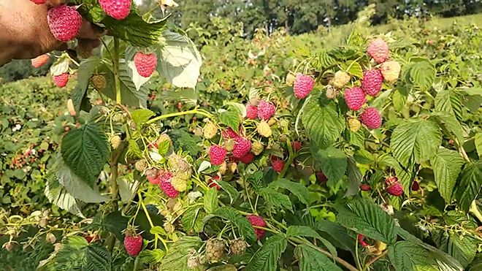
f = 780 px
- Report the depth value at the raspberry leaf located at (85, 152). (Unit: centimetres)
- 67 centimeters
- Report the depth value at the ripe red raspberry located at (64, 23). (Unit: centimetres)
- 59 centimeters
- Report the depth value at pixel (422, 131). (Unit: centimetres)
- 75 centimeters
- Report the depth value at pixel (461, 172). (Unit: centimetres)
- 76 centimeters
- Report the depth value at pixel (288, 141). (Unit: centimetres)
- 79 centimeters
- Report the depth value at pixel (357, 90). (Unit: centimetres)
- 72 centimeters
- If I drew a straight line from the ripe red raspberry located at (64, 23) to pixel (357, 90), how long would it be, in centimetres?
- 27 centimeters
